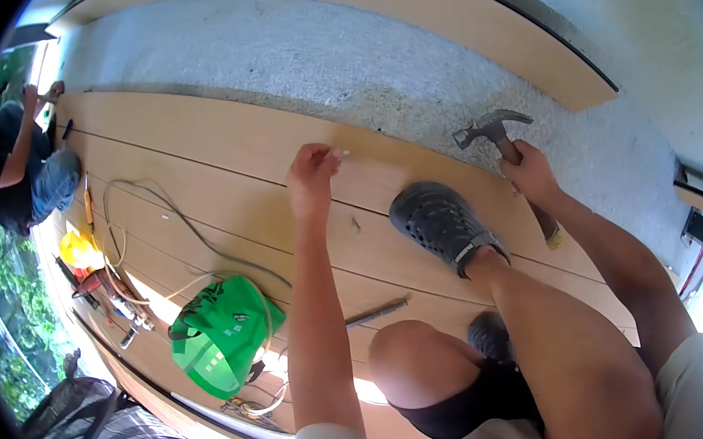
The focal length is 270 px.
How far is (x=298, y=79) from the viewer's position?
1.566ft

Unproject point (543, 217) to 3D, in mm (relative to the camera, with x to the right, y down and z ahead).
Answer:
(340, -5, 386)

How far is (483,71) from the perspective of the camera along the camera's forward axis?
1.381 ft

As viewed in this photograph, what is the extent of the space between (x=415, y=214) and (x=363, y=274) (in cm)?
18.6

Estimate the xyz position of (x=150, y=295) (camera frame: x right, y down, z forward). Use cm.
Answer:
(-75.4, 27.3, 75.7)

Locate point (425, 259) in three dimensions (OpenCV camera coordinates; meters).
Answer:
(0.160, 0.086, 0.562)

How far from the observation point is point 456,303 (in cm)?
59.2

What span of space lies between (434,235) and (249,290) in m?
0.443

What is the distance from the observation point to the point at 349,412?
0.902 feet

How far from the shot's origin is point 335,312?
0.361 m

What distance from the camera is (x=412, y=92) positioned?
1.508 feet

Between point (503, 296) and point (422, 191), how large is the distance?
9.15 inches

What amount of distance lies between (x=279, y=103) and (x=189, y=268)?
0.525 m

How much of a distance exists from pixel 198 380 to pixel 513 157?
0.853 meters

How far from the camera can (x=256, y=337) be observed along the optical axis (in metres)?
0.506

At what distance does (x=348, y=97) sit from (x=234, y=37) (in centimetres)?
31.0

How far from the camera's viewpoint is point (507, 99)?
43.0 cm

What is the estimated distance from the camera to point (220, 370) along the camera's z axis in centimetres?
57.5
